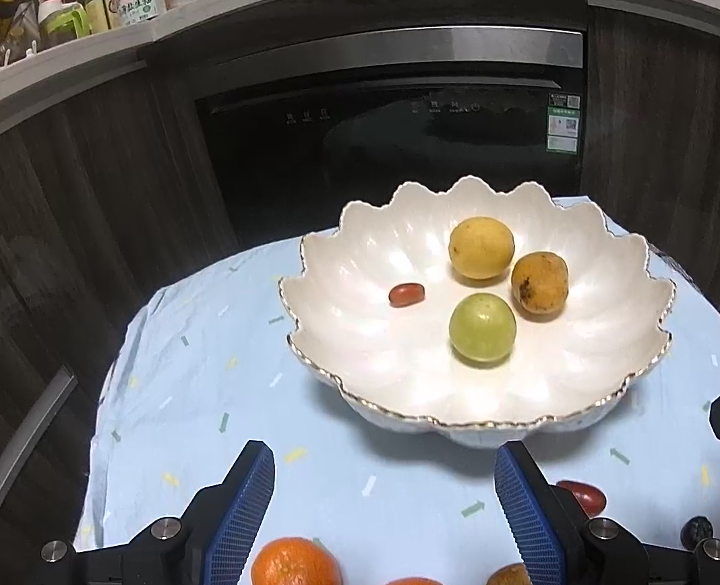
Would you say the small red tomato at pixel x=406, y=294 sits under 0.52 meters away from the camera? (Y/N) Y
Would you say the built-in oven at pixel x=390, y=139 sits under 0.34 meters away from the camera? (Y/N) N
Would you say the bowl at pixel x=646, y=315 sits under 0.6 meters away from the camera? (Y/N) Y
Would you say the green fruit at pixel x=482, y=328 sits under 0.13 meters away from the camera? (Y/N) N
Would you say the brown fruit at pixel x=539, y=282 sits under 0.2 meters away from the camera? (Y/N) N
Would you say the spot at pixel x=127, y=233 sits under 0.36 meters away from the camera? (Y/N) N
